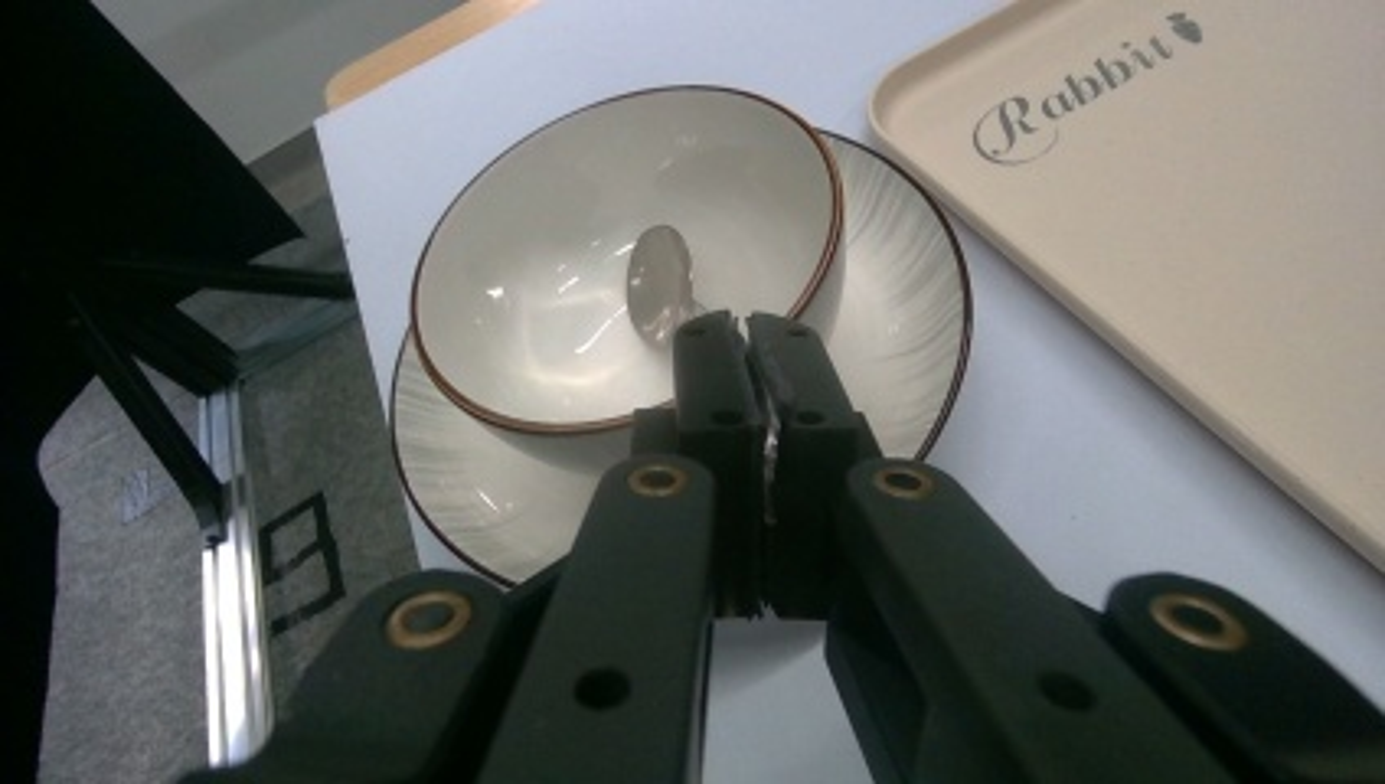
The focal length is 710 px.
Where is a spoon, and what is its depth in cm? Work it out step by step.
Location: (661, 282)
Opposite edges: (628, 291), (689, 282)
Span in the image = sqrt((689 - 628)^2 + (291 - 282)^2) = 62 px
Real span ≈ 1.9 cm
Depth = focal length * real span / span in the image = 710 * 1.9 / 62 = 21.8 cm
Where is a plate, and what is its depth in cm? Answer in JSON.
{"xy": [890, 295], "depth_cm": 22.0}
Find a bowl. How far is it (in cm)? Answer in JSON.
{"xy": [540, 246], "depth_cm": 21.8}
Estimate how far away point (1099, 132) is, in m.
0.25
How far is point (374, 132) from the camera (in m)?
0.38
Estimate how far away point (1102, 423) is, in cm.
19.7
